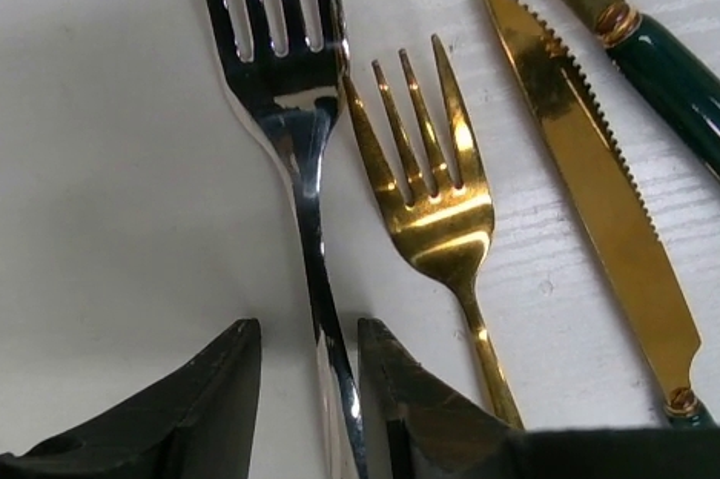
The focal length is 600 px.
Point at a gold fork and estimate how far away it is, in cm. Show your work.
Pixel: (441, 224)
Endpoints: (402, 254), (493, 227)
Span in pixels = sqrt((493 - 402)**2 + (254 - 227)**2) = 95 px
Physical span ~ 2.1 cm
Depth = focal length * physical span / span in pixels = 600 * 2.1 / 95 = 13.3 cm
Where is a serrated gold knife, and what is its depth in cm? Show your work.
Pixel: (554, 86)
Endpoints: (579, 214), (636, 189)
Span in pixels = sqrt((636 - 579)**2 + (214 - 189)**2) = 62 px
Physical span ~ 1.3 cm
Depth = focal length * physical span / span in pixels = 600 * 1.3 / 62 = 12.6 cm
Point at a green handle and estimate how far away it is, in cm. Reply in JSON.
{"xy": [711, 118], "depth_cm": 11.8}
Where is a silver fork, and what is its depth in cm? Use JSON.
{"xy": [284, 91], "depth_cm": 11.8}
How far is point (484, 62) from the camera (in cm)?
12.1
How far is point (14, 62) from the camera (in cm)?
12.1
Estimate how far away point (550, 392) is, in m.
0.159
